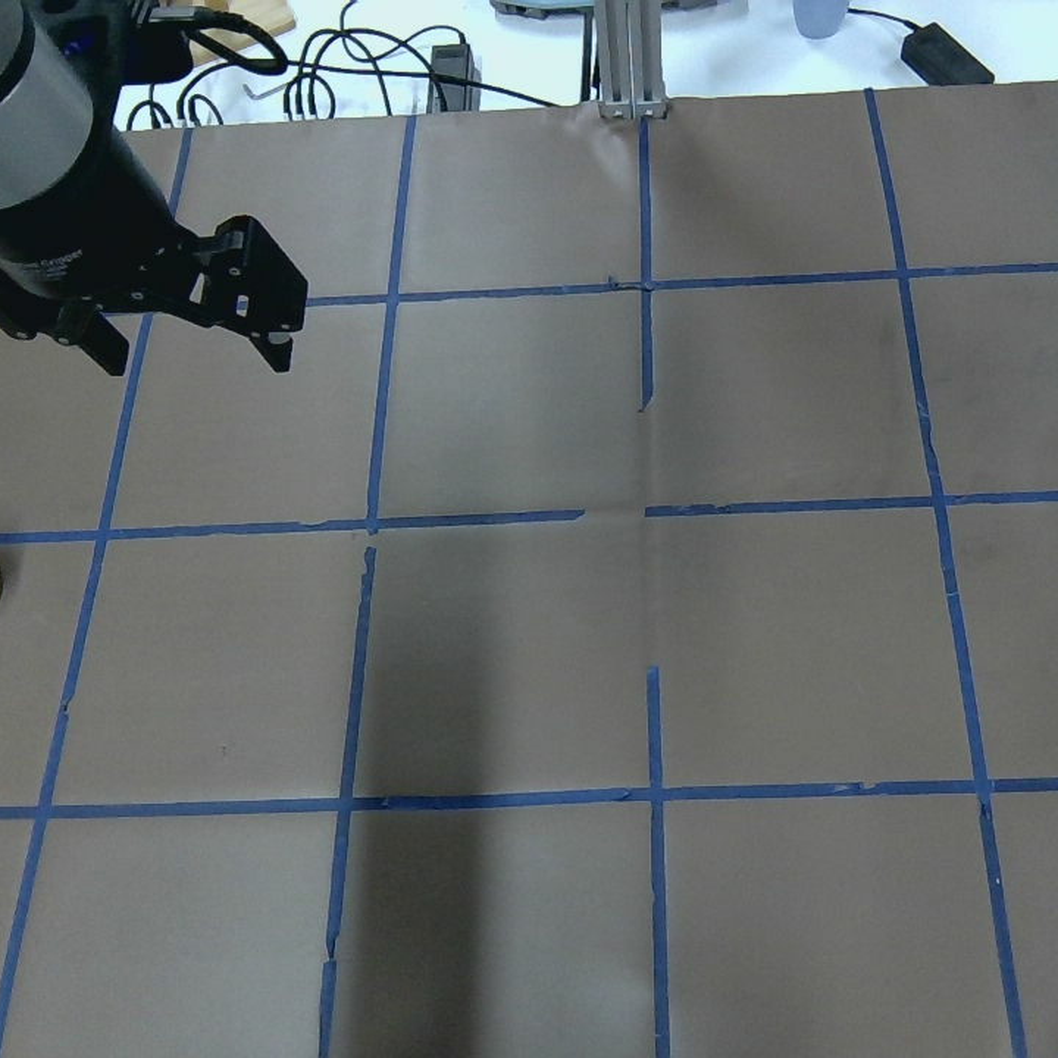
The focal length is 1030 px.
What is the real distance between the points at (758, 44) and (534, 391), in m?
0.575
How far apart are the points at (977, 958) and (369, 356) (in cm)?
71.7
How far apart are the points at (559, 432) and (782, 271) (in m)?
0.273
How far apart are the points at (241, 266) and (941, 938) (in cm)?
63.5
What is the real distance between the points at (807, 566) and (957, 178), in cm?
44.3
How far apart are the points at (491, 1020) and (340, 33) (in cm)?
110.5
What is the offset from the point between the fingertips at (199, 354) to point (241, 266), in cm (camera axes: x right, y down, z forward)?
6.1, -2.2, -10.0
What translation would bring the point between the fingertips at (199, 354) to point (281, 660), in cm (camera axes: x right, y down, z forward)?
-5.3, 20.4, 28.9
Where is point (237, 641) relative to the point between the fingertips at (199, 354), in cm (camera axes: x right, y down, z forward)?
-9.3, 18.9, 30.0
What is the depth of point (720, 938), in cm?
74.1
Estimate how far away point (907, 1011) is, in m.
0.715
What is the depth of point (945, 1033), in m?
0.707
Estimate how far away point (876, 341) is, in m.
0.943
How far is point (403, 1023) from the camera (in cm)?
72.8
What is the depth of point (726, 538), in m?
0.869
